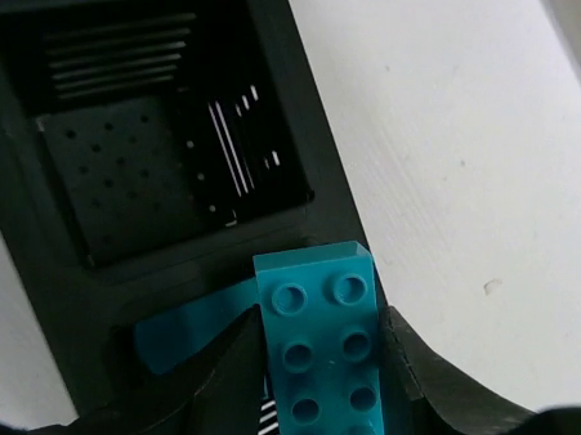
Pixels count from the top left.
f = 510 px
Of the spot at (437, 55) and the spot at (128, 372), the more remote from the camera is the spot at (437, 55).
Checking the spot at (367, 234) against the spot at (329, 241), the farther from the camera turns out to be the spot at (367, 234).
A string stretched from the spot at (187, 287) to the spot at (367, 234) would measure 7.5 inches.
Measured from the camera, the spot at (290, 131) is 6.9 inches away.
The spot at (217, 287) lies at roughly 6.4 inches from the camera.
